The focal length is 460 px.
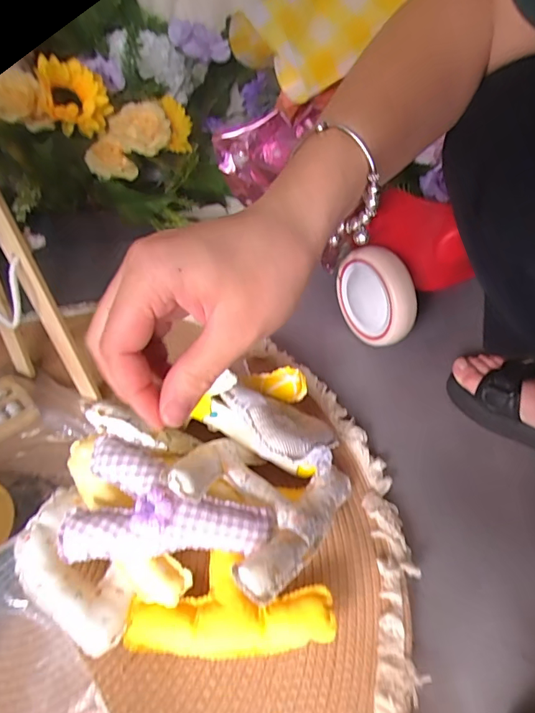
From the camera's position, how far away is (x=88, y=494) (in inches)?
18.21

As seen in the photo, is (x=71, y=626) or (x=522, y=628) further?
(x=522, y=628)

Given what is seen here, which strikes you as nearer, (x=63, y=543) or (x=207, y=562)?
(x=63, y=543)

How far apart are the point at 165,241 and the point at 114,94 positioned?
588mm

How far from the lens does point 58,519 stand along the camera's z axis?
1.438 feet

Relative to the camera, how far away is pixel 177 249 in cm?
20.3

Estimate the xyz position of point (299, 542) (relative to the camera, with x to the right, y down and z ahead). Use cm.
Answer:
(3.1, 17.8, 43.8)

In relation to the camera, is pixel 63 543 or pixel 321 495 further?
pixel 321 495

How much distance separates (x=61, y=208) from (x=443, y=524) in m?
0.798

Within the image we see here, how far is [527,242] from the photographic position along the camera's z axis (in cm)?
32.6

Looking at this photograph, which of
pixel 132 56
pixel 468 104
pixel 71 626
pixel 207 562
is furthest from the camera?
pixel 132 56

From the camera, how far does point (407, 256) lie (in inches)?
25.88

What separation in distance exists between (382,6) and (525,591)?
0.690 metres

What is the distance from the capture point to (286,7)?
499 millimetres

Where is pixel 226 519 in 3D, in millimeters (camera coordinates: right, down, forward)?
(-39, 153, 428)

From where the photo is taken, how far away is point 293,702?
1.334ft

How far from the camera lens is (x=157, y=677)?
412 mm

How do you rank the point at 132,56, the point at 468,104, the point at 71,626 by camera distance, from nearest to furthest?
the point at 468,104
the point at 71,626
the point at 132,56

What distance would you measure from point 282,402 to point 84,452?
0.752ft

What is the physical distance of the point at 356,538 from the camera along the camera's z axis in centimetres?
49.9

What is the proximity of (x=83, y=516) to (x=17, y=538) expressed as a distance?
6.6 centimetres

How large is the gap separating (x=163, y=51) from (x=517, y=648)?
881 millimetres

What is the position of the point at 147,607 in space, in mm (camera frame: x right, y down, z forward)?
(-111, 234, 425)
